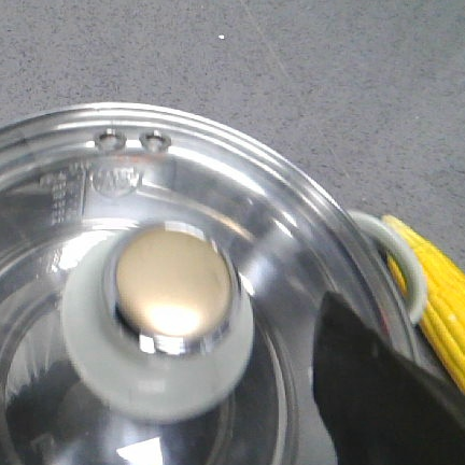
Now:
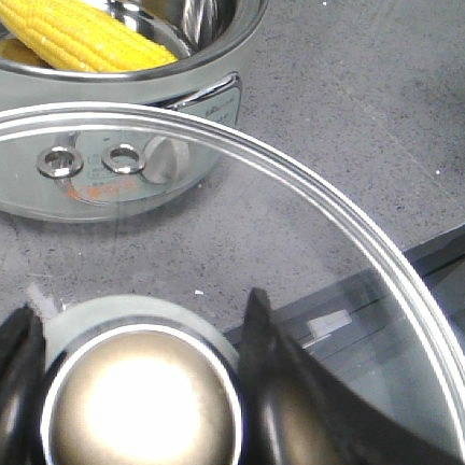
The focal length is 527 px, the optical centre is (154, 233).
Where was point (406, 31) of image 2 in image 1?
out of view
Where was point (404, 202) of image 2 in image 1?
out of view
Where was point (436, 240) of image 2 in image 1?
out of view
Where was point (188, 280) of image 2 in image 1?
out of view
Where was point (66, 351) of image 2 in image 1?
moved
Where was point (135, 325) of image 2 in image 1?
moved
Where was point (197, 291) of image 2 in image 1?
out of view
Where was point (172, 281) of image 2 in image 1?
out of view
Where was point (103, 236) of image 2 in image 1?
out of view
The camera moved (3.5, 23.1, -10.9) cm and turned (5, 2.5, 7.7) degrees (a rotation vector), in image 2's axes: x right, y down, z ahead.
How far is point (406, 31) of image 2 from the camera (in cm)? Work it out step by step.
Match in image 1: out of view, so can't triangulate
Depth by eye: about 58.4 cm
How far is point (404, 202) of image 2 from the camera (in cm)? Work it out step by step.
Match in image 1: out of view, so can't triangulate
Depth by eye: about 42.7 cm
